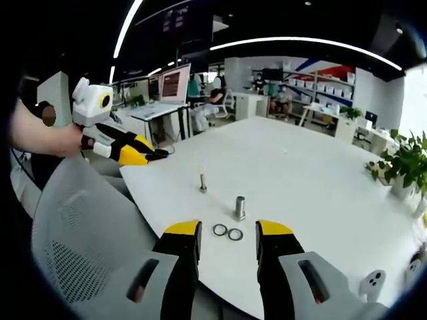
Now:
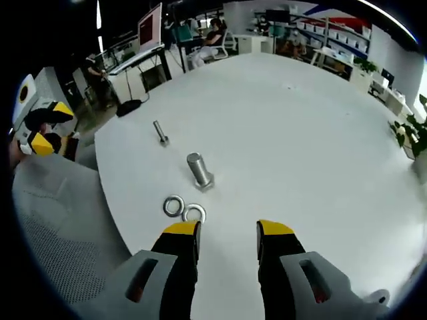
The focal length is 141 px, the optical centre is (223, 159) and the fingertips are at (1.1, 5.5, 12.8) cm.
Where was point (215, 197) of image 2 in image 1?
[247, 224]
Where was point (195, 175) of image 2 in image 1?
[236, 211]
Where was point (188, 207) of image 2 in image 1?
[230, 230]
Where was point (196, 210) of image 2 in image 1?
[236, 232]
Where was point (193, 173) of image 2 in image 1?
[236, 209]
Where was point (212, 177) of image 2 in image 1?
[244, 213]
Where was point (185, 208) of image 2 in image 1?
[229, 231]
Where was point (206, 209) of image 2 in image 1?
[242, 231]
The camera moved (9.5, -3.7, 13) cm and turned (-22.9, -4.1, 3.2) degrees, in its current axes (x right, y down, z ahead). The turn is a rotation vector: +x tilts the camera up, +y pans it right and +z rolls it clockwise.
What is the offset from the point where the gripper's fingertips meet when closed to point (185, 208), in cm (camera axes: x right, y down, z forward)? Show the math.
Same point in image 1: (229, 231)
Lens distortion: small
With the camera's turn undone = (229, 231) rotated by (22.9, 4.1, -3.2) degrees = (240, 169)
Disparity in x = 240 - 185 = 55 px
Pixels from centre = 240 - 223 = 17 px
Depth = (focal length * move right - pixels from centre * move ahead) / disparity = (141 * 9.5 - 17 * 13) / 55 = (1339.5 - 221) / 55 = 1118.5 / 55 = 20.3 cm
Right of the camera ~ -5.9 cm
Down from the camera ~ 7.6 cm
Offset = (right, down, depth) - fingertips = (-5.9, 7.6, 20.3) - (1.1, 5.5, 12.8) = (-7.0, 2.1, 7.5) cm
Between the fingers? no
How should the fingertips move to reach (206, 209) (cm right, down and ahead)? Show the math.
Same point in image 1: (242, 231)
Lens distortion: too large to triangulate
Depth ~ 19.2 cm
Right of the camera ~ -2.5 cm
Down from the camera ~ 7.1 cm
Offset = (right, down, depth) - fingertips = (-2.5, 7.1, 19.2) - (1.1, 5.5, 12.8) = (-3.6, 1.6, 6.4) cm
Between the fingers? no
